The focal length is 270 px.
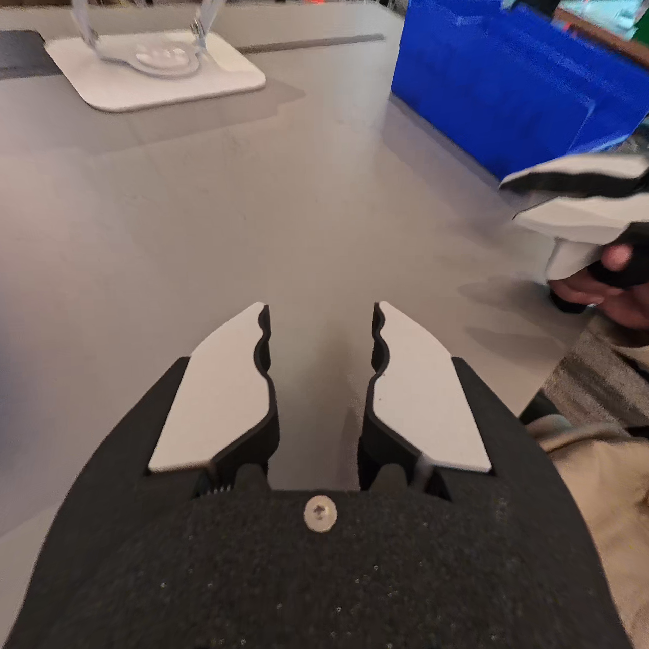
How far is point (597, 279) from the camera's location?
21.0cm

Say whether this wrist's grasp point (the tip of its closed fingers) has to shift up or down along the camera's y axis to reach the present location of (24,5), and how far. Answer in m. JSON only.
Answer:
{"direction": "up", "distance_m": 1.219}

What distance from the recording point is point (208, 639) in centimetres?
3.7

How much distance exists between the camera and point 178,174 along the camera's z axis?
0.272 m

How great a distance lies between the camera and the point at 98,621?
38 mm

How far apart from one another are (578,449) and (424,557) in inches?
14.75

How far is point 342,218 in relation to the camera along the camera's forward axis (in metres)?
0.282

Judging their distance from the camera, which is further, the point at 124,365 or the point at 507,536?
the point at 124,365

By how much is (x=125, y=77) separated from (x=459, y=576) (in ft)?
1.680

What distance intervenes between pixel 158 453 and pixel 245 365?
0.105 feet

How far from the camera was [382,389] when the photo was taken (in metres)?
0.079

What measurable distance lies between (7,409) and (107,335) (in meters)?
0.061

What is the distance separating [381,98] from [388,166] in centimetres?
17.7

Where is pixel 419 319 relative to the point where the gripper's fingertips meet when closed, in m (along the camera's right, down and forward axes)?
(0.085, 0.005, 0.095)

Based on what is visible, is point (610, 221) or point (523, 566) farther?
point (610, 221)

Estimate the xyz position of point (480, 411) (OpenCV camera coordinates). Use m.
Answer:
(0.042, 0.023, 0.073)

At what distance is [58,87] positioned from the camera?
0.303m

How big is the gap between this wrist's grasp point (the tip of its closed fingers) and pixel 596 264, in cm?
21.6

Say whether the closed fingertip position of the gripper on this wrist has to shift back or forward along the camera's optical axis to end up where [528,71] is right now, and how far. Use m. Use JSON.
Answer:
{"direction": "forward", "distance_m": 0.143}

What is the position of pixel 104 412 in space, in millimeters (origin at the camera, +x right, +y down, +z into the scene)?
(-134, 54, 166)

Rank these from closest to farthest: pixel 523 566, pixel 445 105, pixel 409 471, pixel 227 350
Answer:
1. pixel 523 566
2. pixel 409 471
3. pixel 227 350
4. pixel 445 105

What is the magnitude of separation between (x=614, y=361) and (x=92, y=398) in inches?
70.62

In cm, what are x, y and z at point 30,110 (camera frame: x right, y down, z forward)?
(-30.1, -21.9, 27.8)

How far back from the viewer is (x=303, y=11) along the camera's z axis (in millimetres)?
540

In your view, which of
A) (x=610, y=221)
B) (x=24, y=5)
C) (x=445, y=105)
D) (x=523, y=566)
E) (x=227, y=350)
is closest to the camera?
(x=523, y=566)

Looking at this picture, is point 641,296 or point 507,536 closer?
point 507,536

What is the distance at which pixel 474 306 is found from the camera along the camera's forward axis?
256mm
